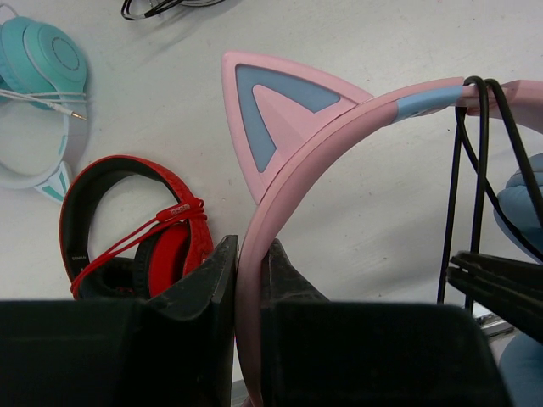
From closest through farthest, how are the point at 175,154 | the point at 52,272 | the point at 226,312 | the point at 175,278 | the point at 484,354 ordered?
1. the point at 484,354
2. the point at 226,312
3. the point at 175,278
4. the point at 175,154
5. the point at 52,272

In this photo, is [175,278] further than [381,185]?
No

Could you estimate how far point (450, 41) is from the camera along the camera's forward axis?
1.021 feet

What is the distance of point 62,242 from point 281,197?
0.333m

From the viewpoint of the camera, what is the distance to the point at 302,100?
0.381ft

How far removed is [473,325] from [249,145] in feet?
0.306

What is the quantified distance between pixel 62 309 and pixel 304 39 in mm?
358

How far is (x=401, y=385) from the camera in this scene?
30 mm

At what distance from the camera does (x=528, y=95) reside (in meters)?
0.115

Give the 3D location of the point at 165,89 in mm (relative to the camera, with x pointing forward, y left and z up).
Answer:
(368, 111, 130)

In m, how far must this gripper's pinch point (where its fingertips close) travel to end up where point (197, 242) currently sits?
0.168

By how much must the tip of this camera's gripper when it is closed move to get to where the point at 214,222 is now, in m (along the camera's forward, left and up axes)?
(0.214, 0.050, -0.001)

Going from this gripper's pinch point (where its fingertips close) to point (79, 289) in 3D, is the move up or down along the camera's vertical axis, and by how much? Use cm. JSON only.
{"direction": "down", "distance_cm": 6.0}

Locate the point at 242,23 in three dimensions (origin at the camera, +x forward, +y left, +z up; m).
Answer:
(0.349, 0.024, 0.193)

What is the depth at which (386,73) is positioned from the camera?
323 millimetres

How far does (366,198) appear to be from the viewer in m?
0.331

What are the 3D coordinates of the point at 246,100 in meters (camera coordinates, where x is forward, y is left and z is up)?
(0.116, 0.007, 0.037)

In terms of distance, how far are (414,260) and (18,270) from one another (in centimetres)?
46.6

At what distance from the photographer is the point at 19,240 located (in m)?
0.412

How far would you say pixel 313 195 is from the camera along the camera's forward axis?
1.120 feet

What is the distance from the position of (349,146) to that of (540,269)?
65mm

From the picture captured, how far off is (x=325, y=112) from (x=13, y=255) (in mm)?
461

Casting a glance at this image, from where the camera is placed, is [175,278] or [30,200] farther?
[30,200]

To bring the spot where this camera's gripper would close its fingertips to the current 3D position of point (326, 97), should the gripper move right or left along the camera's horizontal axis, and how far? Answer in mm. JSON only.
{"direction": "right", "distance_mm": 27}

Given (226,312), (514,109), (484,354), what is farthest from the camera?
(514,109)

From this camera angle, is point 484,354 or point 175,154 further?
point 175,154

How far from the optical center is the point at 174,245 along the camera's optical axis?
297 millimetres
